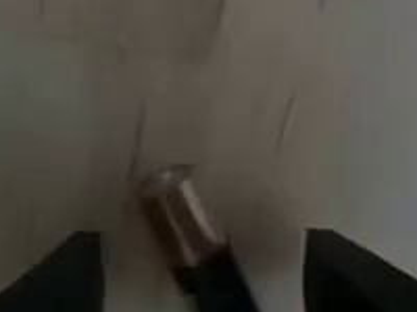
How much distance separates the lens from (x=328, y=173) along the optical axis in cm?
11.6

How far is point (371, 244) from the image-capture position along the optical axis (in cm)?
12.1

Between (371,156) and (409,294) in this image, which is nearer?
(409,294)

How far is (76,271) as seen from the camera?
0.288ft

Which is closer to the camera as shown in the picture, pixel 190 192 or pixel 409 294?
pixel 409 294

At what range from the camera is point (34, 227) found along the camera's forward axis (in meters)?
0.105

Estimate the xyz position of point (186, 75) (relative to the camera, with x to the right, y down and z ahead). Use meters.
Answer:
(-0.004, -0.012, 0.106)

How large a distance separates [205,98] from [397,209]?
0.129ft

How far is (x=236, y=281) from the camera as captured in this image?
113 millimetres

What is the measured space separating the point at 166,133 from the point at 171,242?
17 millimetres

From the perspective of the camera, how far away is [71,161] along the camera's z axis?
10.4 cm

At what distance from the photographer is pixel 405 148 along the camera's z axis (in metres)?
0.118

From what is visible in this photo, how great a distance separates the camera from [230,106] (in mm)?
109

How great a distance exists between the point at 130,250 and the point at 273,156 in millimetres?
28

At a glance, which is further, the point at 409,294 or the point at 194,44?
the point at 194,44

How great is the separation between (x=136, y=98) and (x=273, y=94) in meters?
0.022

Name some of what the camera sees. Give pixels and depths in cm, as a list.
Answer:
- small black-and-copper battery (211, 292): 11.1 cm

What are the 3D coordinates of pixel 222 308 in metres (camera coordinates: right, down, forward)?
(0.002, 0.025, 0.111)
